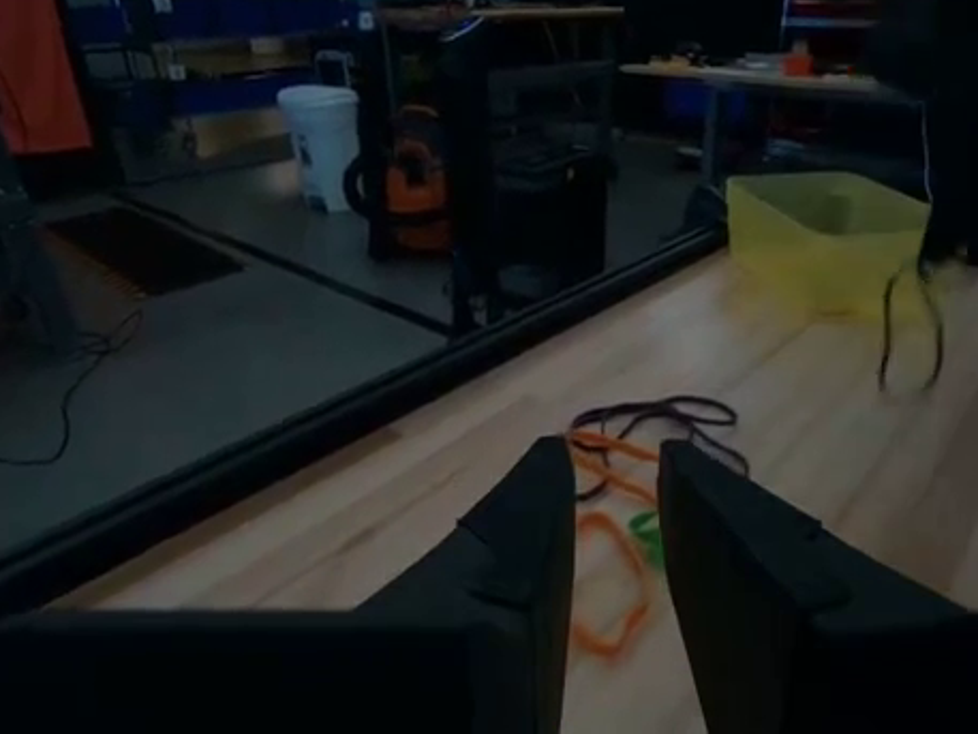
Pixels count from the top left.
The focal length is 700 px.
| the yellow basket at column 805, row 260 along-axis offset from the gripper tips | 40.8 cm |
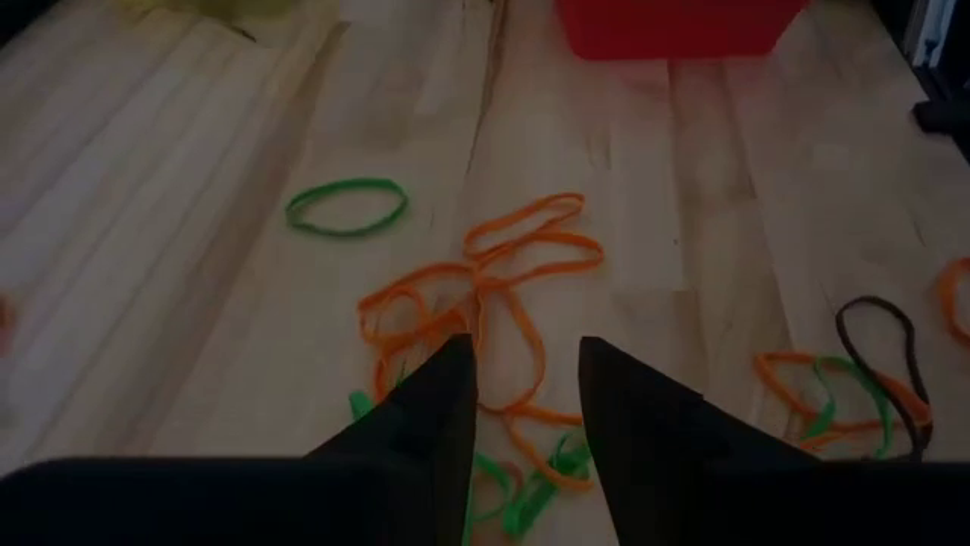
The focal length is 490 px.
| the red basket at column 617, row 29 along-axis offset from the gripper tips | 31.4 cm |
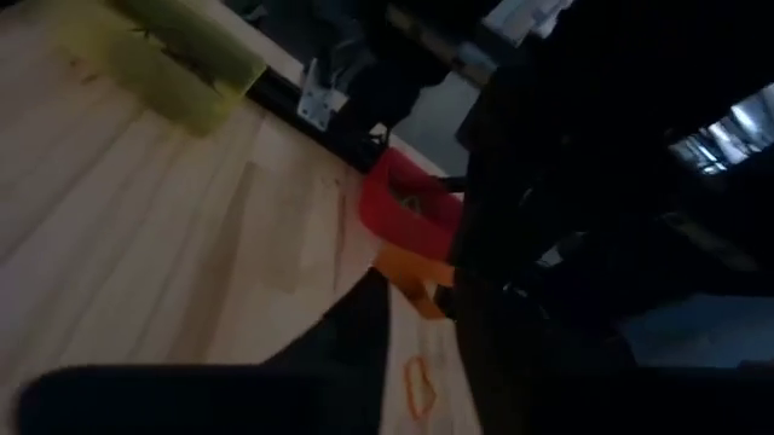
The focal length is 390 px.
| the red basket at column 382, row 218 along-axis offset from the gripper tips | 41.5 cm |
